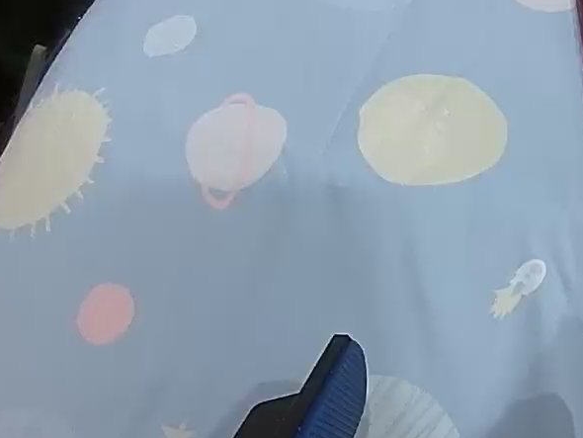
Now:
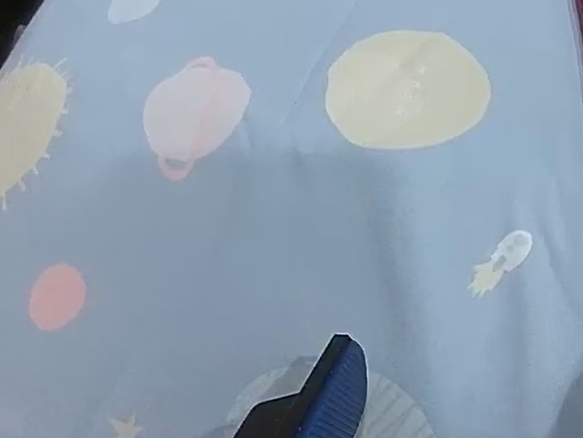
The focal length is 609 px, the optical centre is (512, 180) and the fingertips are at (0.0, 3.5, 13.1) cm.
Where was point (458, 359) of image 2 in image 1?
[480, 373]
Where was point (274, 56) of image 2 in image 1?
[307, 94]
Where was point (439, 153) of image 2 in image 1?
[462, 189]
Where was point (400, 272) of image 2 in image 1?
[429, 296]
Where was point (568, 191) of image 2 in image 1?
[578, 225]
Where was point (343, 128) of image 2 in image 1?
[375, 165]
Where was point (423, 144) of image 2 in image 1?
[448, 181]
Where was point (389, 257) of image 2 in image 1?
[419, 282]
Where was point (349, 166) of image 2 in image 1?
[381, 199]
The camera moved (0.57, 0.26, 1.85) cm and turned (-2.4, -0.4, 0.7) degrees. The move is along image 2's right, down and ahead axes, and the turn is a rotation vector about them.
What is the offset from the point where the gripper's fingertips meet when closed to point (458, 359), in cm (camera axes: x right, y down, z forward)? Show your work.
Match in image 1: (480, 373)
Lens distortion: small
With the camera's turn undone = (480, 373) rotated by (2.4, 0.4, -0.7) degrees = (487, 346)
Shift in x = 487 - 458 = 29 px
Pixels from centre = 487 - 512 = -25 px
Depth = (focal length × move right - pixels from centre × move ahead) / shift = (609 × 0.57 - (-25) × 1.85) / 29 = (347.13 - (-46.25)) / 29 = 393.38 / 29 = 13.6 cm
Right of the camera = (x - centre x) × depth / focal length = (458 - 512) × 13.6 / 609 = -1.2 cm
Down from the camera = (y - centre y) × depth / focal length = (359 - 180) × 13.6 / 609 = 4.0 cm
Offset = (right, down, depth) - fingertips = (-1.2, 4.0, 13.6) - (0.0, 3.5, 13.1) = (-1.2, 0.5, 0.5) cm
Between the fingers? yes
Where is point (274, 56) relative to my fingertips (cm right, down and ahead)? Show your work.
Match in image 1: (307, 94)
Lens distortion: too large to triangulate
Depth by eye ≈ 17.4 cm
Right of the camera ≈ -7.3 cm
Down from the camera ≈ -3.8 cm
Offset = (right, down, depth) - fingertips = (-7.3, -3.8, 17.4) - (0.0, 3.5, 13.1) = (-7.3, -7.3, 4.3) cm
Between the fingers? no
